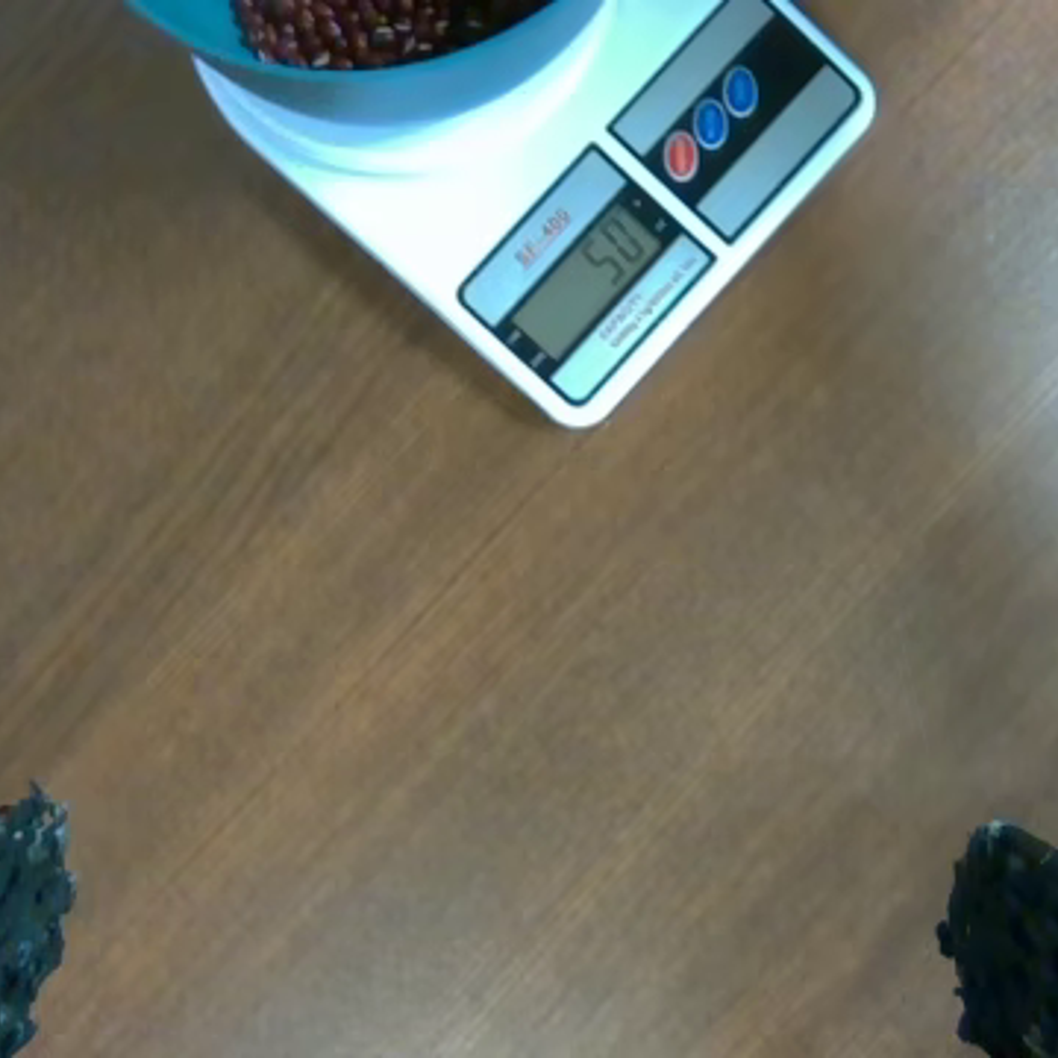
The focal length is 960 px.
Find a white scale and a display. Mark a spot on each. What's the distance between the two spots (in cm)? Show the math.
White scale: pixel (598, 192), depth ≈ 30.9 cm
Display: pixel (618, 251), depth ≈ 31.0 cm
Gap across the image ≈ 2.0 cm
Depth gap = 31.0 − 30.9 = 0.1 cm
Total distance = √(gap across the image² + depth gap²) = √(2.0² + 0.1²) = 2.0 cm
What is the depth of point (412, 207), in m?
0.308
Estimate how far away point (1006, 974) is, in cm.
9.0
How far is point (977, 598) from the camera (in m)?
0.317
